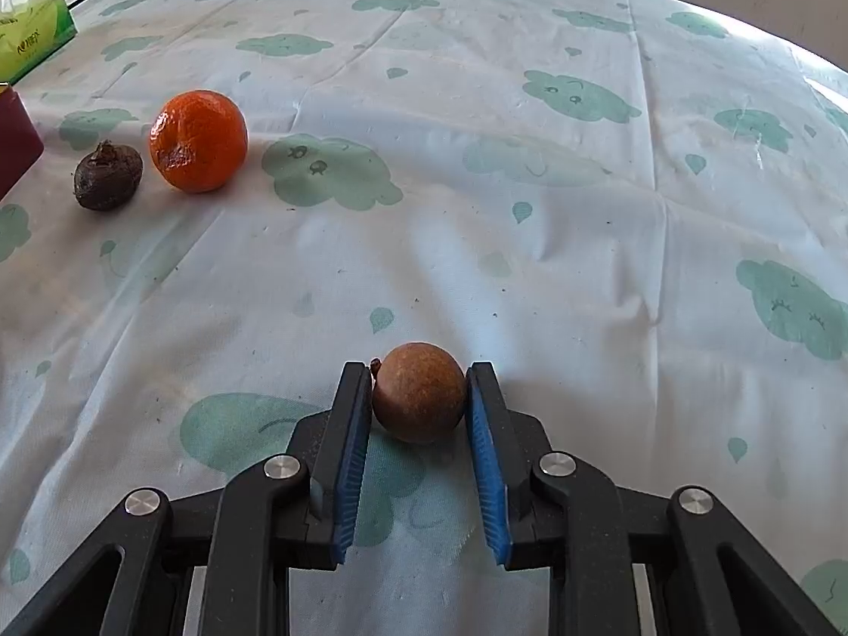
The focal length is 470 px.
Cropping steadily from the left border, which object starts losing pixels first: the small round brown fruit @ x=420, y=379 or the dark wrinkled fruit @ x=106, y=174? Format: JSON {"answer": "the dark wrinkled fruit"}
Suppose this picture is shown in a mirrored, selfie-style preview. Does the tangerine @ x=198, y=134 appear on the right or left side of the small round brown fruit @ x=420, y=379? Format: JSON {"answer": "right"}
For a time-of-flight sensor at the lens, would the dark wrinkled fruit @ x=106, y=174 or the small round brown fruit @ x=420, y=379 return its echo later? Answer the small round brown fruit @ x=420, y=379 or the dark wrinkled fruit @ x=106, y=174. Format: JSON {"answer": "the dark wrinkled fruit"}
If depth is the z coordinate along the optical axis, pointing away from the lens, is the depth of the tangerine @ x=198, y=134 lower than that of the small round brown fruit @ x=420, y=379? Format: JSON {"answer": "no"}
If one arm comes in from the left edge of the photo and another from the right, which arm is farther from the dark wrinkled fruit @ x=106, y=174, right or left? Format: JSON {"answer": "right"}
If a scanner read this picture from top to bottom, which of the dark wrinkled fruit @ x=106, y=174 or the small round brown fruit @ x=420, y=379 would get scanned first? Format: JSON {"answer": "the dark wrinkled fruit"}
